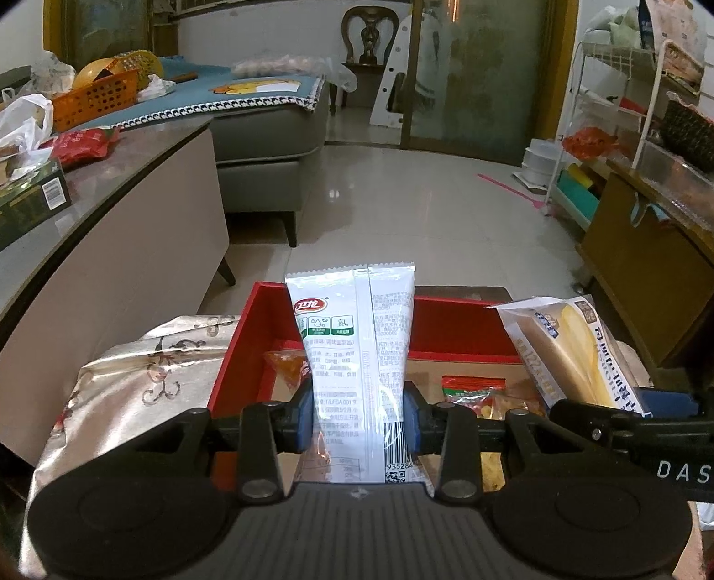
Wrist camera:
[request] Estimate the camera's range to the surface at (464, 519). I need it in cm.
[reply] 4.8 centimeters.
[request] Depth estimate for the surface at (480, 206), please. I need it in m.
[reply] 1.185 meters.
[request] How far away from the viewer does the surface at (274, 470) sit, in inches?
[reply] 2.5 inches.
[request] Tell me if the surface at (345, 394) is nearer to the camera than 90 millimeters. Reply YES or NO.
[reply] NO.
